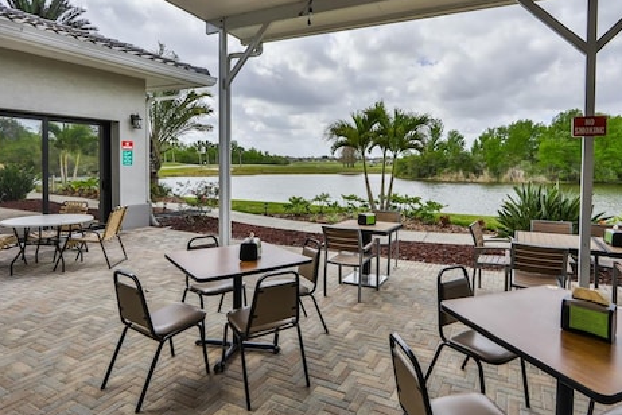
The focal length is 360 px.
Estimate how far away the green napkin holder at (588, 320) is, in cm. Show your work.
Edges: (561, 315), (616, 325)
Real size ≈ 25.0 cm
Size in pixels = √((616 - 561)² + (325 - 315)²) = 56 px
Depth = focal length × real size / size in pixels = 360 × 25.0 / 56 = 160.7 cm
